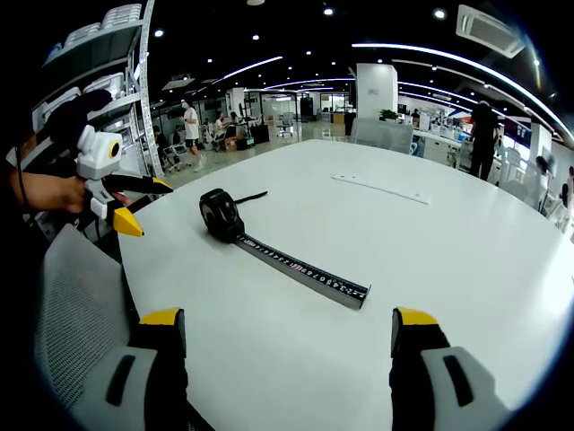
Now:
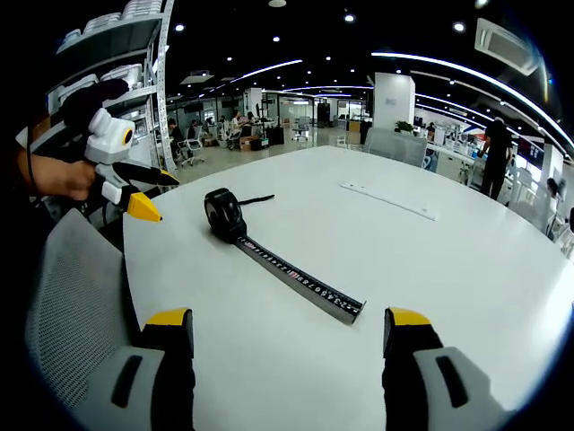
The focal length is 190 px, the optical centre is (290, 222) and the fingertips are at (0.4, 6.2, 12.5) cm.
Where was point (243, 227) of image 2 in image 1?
[241, 225]
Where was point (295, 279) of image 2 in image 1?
[299, 271]
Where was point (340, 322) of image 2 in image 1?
[346, 308]
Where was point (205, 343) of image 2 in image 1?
[204, 343]
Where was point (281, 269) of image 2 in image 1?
[283, 263]
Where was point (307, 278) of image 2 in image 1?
[310, 269]
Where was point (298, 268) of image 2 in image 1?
[300, 261]
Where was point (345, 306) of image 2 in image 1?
[352, 292]
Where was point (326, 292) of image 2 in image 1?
[331, 280]
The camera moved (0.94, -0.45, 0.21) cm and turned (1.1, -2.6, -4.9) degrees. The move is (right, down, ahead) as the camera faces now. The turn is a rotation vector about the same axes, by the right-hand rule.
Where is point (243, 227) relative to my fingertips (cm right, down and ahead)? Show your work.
Match in image 1: (241, 225)
Lens distortion: small
Corrected for the turn = (241, 225) rotated by (-1.1, 2.6, 4.9) degrees = (250, 225)
Disparity in x = 250 - 243 = 7 px, too small to triangulate
Estimated depth ~ 32.7 cm
Right of the camera ~ -8.3 cm
Down from the camera ~ 1.0 cm
From the fingertips = (right, down, depth) - fingertips = (-8.3, 1.0, 32.7) - (0.4, 6.2, 12.5) = (-8.7, -5.2, 20.2) cm
Between the fingers? no
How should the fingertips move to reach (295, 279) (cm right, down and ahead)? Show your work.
Match in image 1: (299, 271)
Lens distortion: small
Corrected for the turn = (299, 271) rotated by (-1.1, 2.6, 4.9) degrees = (303, 276)
Disparity in x = 303 - 295 = 8 px, too small to triangulate
Estimated depth ~ 24.1 cm
Right of the camera ~ 0.6 cm
Down from the camera ~ 7.5 cm
From the fingertips = (right, down, depth) - fingertips = (0.6, 7.5, 24.1) - (0.4, 6.2, 12.5) = (0.2, 1.3, 11.6) cm
Between the fingers? no
